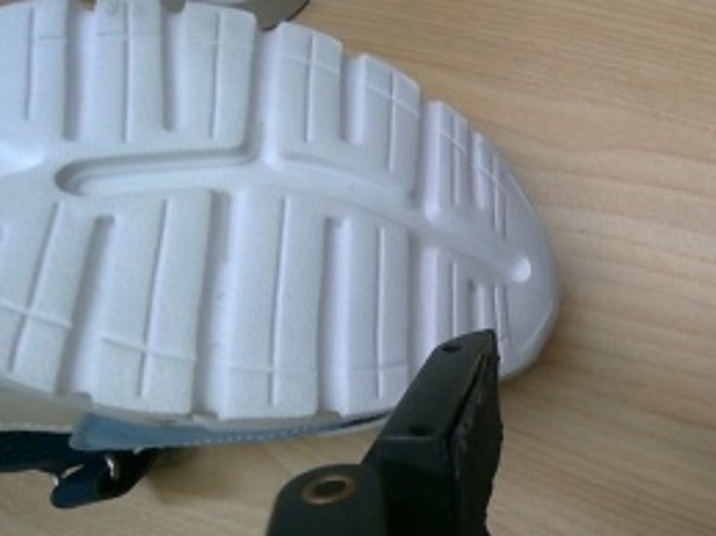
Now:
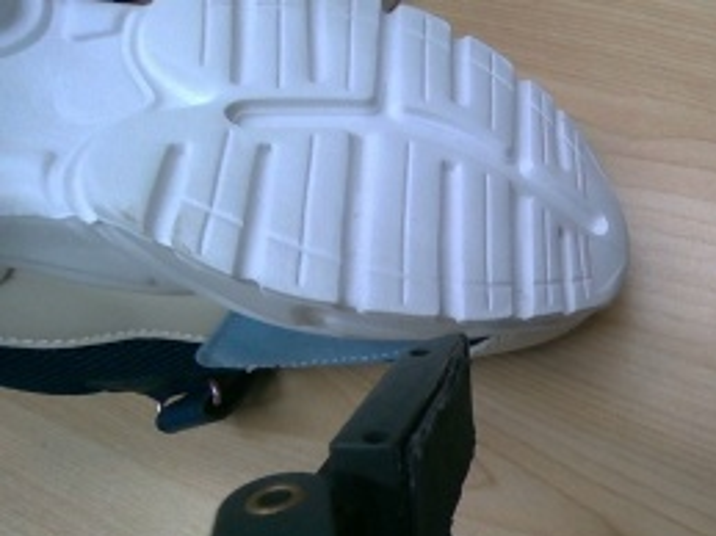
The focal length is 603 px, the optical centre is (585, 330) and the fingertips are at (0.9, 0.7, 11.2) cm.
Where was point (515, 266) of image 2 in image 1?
[413, 339]
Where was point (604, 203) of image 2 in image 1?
[527, 242]
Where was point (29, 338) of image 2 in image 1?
out of view
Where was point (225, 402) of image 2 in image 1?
[123, 475]
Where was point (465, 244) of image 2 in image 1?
[352, 319]
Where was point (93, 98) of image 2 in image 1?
out of view
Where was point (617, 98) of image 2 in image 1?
[553, 103]
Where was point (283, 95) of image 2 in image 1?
[130, 151]
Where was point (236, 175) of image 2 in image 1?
[64, 261]
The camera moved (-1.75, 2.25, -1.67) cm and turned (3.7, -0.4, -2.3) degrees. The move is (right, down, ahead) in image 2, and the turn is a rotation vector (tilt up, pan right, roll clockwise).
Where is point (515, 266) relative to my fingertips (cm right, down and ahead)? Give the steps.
Same point in image 1: (413, 339)
Lens distortion: small
With the camera's turn undone = (413, 339) rotated by (-3.7, 0.4, 2.3) degrees = (416, 371)
Shift in y = 371 - 266 = 105 px
Pixels from centre = 371 - 330 = 41 px
Depth = (focal length * move down - pixels from centre * move ahead) / shift = (603 * 2.25 - 41 * (-1.67)) / 105 = (1356.75 - (-68.47)) / 105 = 1425.22 / 105 = 13.6 cm
Right of the camera = (x - centre x) * depth / focal length = (515 - 585) * 13.6 / 603 = -1.6 cm
Down from the camera = (y - centre y) * depth / focal length = (266 - 330) * 13.6 / 603 = -1.4 cm
Offset = (right, down, depth) - fingertips = (-1.6, -1.4, 13.6) - (0.9, 0.7, 11.2) = (-2.5, -2.1, 2.4) cm
If I closed now, would that point be between the fingertips? no
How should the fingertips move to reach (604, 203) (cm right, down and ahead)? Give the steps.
Same point in image 1: (527, 242)
Lens distortion: small
With the camera's turn undone = (527, 242) rotated by (-3.7, 0.4, 2.3) degrees = (534, 279)
Shift in y = 279 - 203 = 76 px
Pixels from centre = 279 - 330 = -51 px
Depth = (focal length * move down - pixels from centre * move ahead) / shift = (603 * 2.25 - (-51) * (-1.67)) / 76 = (1356.75 - 85.17) / 76 = 1271.58 / 76 = 16.7 cm
Right of the camera = (x - centre x) * depth / focal length = (604 - 585) * 16.7 / 603 = 0.5 cm
Down from the camera = (y - centre y) * depth / focal length = (203 - 330) * 16.7 / 603 = -3.5 cm
Offset = (right, down, depth) - fingertips = (0.5, -3.5, 16.7) - (0.9, 0.7, 11.2) = (-0.4, -4.2, 5.5) cm
If I closed now, would that point be between the fingertips? no
